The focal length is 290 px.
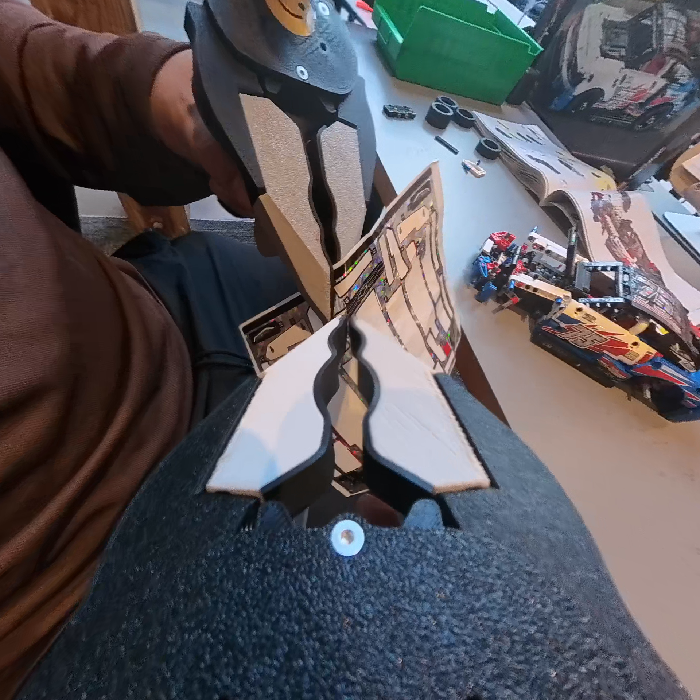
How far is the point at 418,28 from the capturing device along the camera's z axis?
51.5 cm

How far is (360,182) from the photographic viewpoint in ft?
0.513

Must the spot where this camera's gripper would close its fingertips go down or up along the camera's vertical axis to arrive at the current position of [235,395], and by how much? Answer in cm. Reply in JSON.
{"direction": "down", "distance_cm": 2.8}

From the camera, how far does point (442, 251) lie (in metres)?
0.182

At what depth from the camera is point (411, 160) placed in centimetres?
44.6

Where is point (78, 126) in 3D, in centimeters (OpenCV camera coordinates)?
(-20.3, -16.7, 22.0)

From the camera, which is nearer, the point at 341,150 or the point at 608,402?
the point at 341,150

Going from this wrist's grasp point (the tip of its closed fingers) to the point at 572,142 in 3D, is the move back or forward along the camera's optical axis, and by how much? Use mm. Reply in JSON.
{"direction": "forward", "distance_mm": 481}

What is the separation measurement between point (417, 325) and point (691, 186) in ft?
2.318

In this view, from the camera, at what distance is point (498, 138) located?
53.3 centimetres

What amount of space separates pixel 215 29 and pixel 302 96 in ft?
0.131

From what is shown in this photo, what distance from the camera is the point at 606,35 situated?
1.845 feet

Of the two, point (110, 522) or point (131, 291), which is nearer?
point (110, 522)

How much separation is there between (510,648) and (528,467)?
3.7cm

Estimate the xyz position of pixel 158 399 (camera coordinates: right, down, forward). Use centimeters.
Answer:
(-15.0, 3.9, 23.1)

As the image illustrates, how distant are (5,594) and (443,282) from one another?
0.291 meters

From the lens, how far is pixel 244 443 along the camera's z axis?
0.073m

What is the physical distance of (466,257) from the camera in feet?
1.201

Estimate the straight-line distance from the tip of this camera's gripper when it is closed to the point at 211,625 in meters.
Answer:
0.125

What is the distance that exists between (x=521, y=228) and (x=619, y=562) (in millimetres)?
405

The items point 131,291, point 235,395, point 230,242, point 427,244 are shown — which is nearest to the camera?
point 235,395

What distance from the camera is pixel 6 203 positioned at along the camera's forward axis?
0.171 meters

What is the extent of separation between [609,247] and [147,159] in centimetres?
59.8

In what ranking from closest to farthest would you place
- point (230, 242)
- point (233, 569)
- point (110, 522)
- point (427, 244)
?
1. point (233, 569)
2. point (427, 244)
3. point (110, 522)
4. point (230, 242)

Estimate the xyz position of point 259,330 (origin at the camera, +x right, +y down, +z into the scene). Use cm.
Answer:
(-5.1, -1.1, 16.5)

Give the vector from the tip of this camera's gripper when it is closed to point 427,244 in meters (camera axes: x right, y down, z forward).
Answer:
(0.045, -0.047, 0.017)

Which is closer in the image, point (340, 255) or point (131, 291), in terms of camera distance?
point (340, 255)
